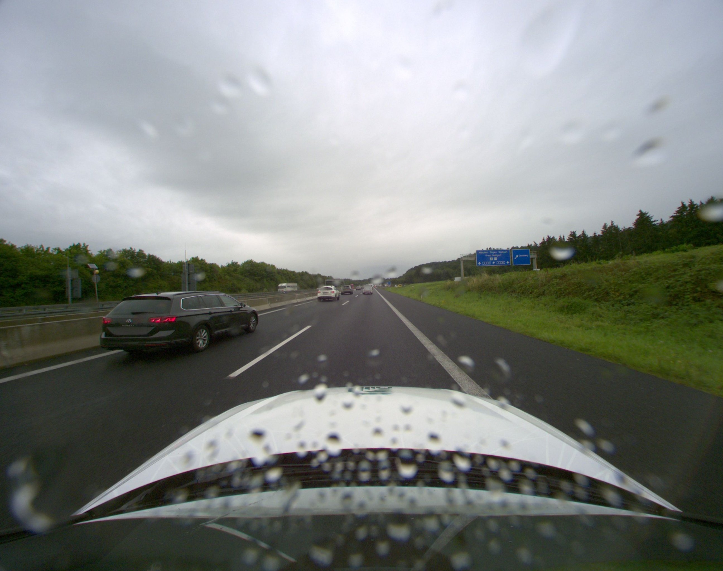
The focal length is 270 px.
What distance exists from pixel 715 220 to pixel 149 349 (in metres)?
109

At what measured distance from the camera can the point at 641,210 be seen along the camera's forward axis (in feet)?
252

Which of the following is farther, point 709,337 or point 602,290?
point 602,290

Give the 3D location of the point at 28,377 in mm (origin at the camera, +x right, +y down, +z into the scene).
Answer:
(-6037, 1644, 4834)

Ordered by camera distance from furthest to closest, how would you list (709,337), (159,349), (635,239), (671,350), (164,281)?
1. (635,239)
2. (164,281)
3. (709,337)
4. (671,350)
5. (159,349)

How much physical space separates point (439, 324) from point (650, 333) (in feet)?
19.1

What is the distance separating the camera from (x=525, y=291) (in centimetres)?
1681

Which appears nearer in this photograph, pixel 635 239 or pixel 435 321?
pixel 435 321

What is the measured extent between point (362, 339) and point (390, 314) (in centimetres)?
665

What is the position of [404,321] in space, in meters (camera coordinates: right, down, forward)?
(1.58, 1.56, 11.25)

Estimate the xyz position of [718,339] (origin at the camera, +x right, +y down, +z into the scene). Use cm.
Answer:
(796, 124, 611)

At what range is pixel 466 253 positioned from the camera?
68.5 meters

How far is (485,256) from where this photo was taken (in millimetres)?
68214

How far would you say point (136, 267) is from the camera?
2455 inches

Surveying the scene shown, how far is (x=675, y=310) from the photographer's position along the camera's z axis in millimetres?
8089

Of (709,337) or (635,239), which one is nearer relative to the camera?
(709,337)

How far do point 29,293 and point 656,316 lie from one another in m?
75.0

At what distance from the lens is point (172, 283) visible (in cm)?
7227

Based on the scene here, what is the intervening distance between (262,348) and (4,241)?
70.3 m

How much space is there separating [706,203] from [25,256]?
14380 cm

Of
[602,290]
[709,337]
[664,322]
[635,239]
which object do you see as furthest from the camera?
[635,239]

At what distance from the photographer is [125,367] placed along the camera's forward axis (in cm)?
538

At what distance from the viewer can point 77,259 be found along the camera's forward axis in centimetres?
5291
